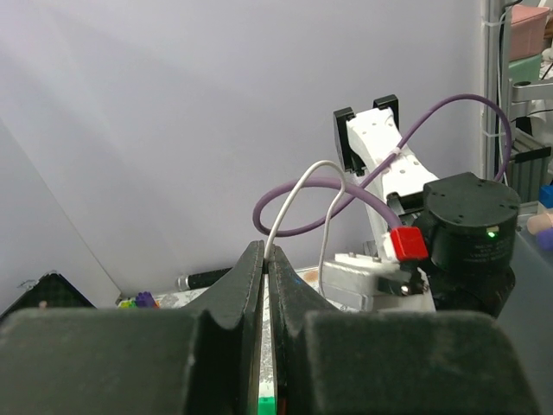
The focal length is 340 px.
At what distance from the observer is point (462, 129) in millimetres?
703

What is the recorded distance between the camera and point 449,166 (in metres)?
0.749

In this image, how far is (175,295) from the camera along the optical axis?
3.109 feet

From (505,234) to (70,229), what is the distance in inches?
38.44

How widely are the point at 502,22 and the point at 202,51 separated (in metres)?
0.541

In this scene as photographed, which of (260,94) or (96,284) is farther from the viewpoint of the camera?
(96,284)

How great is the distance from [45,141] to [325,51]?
2.199ft

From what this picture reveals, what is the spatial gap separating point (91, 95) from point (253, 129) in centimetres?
35.9

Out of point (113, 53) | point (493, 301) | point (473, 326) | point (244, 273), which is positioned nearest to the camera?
point (473, 326)

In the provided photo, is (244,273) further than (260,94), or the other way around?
(260,94)

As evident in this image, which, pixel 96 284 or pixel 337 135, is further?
pixel 96 284

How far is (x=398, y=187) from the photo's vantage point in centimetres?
36.5

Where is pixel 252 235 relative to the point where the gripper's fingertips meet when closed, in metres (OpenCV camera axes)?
(-0.043, 0.047, 0.742)

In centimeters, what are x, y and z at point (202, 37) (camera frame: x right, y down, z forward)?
(-13.0, -33.5, 65.1)

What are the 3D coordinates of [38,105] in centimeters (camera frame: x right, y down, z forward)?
(-51.7, -23.6, 74.8)

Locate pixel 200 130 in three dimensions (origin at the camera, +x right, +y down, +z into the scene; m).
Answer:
(-0.152, -0.176, 0.750)

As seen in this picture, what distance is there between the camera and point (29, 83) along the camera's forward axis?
725mm

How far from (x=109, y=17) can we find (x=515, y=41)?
91.9 cm

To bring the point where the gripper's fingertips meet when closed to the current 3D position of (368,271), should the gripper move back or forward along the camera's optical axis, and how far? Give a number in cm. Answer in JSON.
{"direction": "forward", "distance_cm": 4.4}

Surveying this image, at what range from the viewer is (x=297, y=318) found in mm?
69

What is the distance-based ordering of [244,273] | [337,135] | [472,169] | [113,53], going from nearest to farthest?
1. [244,273]
2. [337,135]
3. [113,53]
4. [472,169]

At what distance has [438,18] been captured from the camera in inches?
23.91

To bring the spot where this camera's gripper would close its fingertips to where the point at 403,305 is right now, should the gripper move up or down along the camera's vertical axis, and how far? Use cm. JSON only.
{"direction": "down", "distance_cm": 3.8}

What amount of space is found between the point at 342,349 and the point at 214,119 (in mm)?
744

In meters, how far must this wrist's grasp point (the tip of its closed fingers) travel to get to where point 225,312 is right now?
0.075

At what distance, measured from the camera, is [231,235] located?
2.942ft

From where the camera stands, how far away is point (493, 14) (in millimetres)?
574
